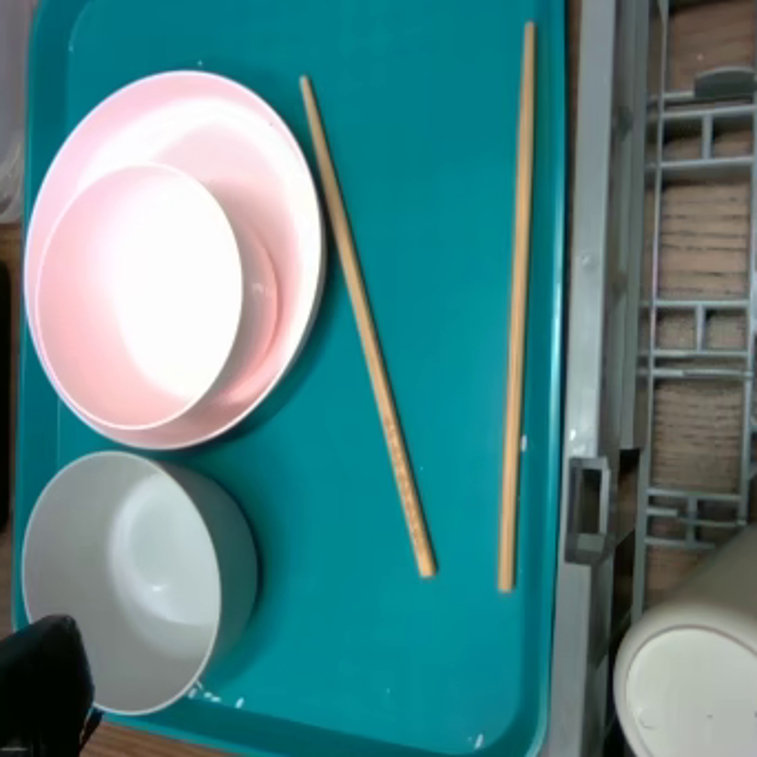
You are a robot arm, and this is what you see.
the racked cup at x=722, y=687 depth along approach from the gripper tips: 0.060 metres
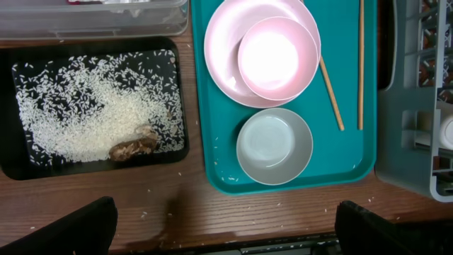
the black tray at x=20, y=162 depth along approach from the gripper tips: 0.228 metres
